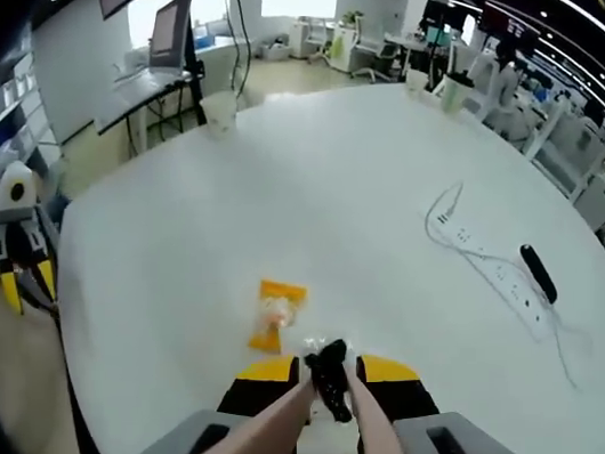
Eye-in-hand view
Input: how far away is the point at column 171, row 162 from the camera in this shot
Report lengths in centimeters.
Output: 40.9 centimeters
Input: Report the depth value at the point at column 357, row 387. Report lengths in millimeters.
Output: 70 millimeters
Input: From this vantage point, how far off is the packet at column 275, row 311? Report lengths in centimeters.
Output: 22.8 centimeters
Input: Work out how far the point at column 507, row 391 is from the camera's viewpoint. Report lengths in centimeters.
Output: 16.0 centimeters
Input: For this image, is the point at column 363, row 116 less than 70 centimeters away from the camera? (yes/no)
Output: yes
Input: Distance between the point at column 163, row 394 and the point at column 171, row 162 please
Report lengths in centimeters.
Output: 39.0 centimeters
